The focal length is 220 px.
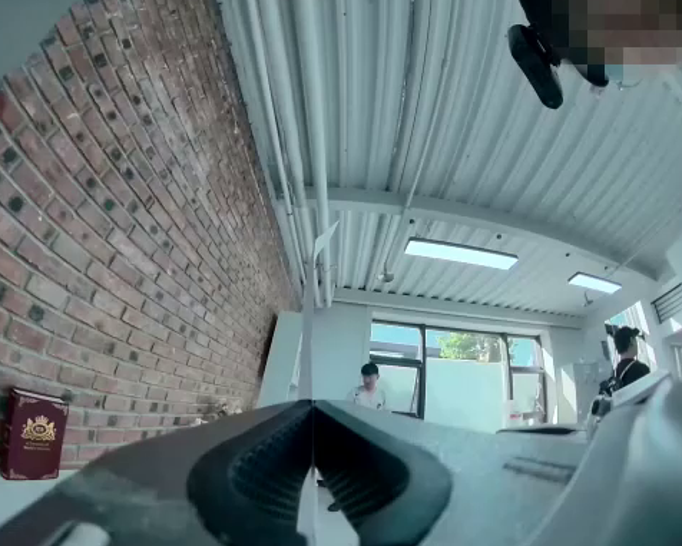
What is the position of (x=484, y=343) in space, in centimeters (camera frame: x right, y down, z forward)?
(262.7, 120.4, 349.0)

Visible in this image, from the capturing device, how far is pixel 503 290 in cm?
299.8

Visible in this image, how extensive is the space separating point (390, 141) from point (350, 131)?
0.32 meters

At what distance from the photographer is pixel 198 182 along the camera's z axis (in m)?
0.79

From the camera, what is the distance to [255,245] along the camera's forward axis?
1458 mm

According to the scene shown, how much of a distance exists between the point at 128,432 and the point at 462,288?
12.325ft

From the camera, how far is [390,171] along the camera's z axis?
5.857ft

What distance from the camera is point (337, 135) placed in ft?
5.10

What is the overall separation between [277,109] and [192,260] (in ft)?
3.29

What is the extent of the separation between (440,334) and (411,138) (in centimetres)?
312.4

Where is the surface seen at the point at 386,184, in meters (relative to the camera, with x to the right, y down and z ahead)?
(0.415, -0.798, 1.895)

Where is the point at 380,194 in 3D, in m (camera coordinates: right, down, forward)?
(0.359, -0.703, 1.896)

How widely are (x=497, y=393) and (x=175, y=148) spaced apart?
4.81m

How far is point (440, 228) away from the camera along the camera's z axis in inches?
87.08

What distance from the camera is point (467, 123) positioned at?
1355 millimetres

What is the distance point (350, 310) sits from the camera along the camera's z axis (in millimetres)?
3350

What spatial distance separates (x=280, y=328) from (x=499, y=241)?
99.81 inches

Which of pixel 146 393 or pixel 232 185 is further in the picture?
pixel 232 185

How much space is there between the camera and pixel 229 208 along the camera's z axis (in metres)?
1.07

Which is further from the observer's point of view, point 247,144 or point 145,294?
point 247,144

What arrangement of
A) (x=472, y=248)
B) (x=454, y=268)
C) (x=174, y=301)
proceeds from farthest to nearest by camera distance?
(x=454, y=268) > (x=472, y=248) > (x=174, y=301)

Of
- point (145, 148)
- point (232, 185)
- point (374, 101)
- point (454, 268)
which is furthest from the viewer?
point (454, 268)

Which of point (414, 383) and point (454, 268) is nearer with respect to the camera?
point (454, 268)
